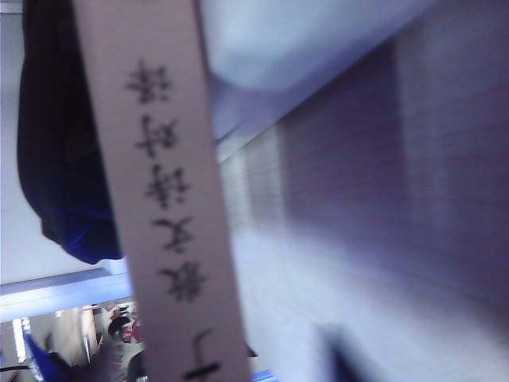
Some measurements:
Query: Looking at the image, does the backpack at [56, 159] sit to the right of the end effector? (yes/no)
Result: No.
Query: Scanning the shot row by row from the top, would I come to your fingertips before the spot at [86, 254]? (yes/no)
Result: No.
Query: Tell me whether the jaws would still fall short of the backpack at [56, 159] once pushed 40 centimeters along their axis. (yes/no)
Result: No.
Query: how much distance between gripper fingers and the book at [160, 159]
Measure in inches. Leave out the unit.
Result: 2.4
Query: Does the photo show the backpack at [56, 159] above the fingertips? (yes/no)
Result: Yes.
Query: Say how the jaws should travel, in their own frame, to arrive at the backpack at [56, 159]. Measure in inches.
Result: left: 6.3, down: 2.0, forward: 7.9
